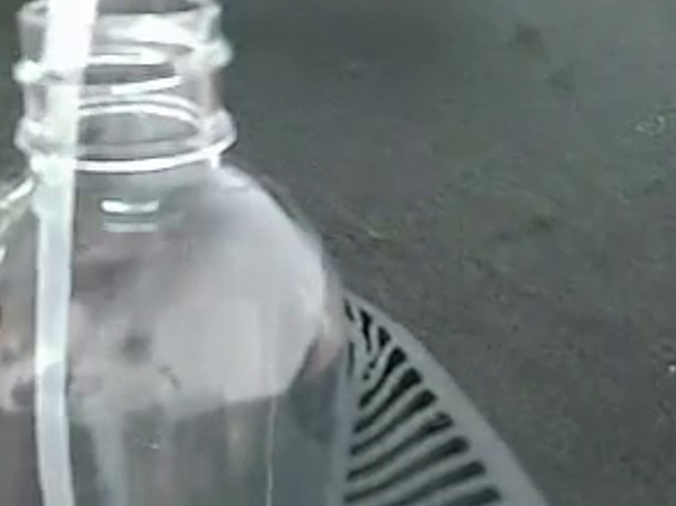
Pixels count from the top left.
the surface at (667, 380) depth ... 31 centimetres
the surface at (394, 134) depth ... 38 centimetres
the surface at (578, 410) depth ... 30 centimetres
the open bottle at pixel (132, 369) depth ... 12 centimetres
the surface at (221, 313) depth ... 12 centimetres
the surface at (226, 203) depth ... 13 centimetres
